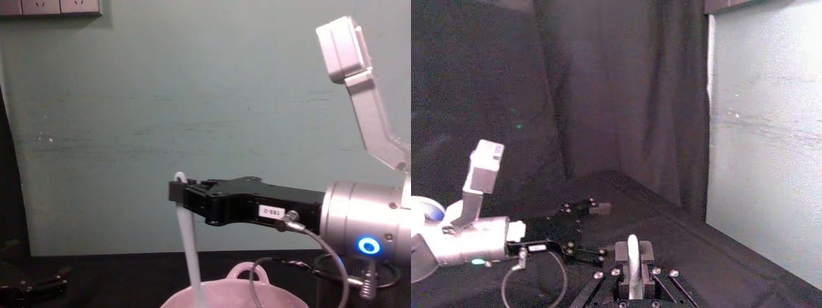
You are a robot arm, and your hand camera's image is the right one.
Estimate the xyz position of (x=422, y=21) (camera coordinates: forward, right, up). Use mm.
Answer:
(580, -448, 305)

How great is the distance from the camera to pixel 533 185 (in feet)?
2.604

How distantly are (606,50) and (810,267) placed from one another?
825mm

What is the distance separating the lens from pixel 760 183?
74.1 centimetres

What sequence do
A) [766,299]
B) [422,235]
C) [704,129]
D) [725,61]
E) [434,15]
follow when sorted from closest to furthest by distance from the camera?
[422,235] → [766,299] → [434,15] → [725,61] → [704,129]

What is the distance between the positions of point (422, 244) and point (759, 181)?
2.597 feet

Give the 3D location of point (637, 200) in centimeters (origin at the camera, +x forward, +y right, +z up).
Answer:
(66.6, 5.6, -12.2)

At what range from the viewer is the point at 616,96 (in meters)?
0.809

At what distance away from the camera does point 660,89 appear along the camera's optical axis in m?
0.821

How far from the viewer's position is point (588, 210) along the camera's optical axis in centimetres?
40.7

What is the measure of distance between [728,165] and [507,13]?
780 millimetres

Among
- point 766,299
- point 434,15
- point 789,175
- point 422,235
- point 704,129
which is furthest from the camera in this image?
point 704,129

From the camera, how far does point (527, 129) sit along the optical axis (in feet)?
2.428

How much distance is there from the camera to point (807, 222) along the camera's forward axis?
0.651 meters

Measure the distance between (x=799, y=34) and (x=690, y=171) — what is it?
48.1 centimetres

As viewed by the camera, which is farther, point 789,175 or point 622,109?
point 622,109

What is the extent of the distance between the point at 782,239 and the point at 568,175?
67.2cm

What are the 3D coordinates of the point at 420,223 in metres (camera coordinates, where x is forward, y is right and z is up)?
(0.305, -0.238, -0.085)

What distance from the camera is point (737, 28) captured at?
2.307 ft

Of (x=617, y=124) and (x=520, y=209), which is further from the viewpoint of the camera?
(x=617, y=124)

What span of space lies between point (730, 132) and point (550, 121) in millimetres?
559

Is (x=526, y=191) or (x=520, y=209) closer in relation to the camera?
(x=520, y=209)

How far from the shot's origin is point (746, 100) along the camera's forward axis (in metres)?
0.727
